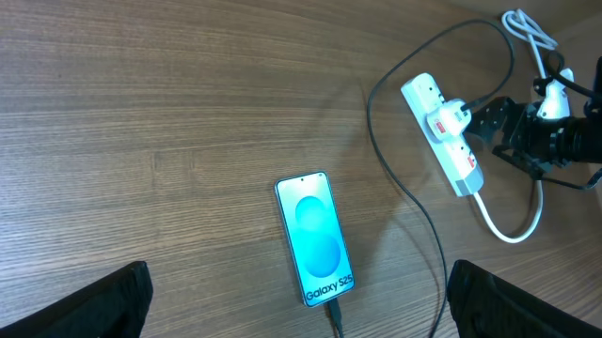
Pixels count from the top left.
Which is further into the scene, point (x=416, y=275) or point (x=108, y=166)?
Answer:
Point (x=416, y=275).
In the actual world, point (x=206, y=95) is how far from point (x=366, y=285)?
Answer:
Approximately 30.0 centimeters.
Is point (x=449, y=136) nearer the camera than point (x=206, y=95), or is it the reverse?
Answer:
Point (x=206, y=95).
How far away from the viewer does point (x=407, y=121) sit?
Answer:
Approximately 47.7 centimeters.
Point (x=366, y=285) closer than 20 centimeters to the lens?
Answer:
No.
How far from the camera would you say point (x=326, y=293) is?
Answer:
Approximately 34.7 centimeters.
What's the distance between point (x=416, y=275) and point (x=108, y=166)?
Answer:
Approximately 39.8 centimeters.
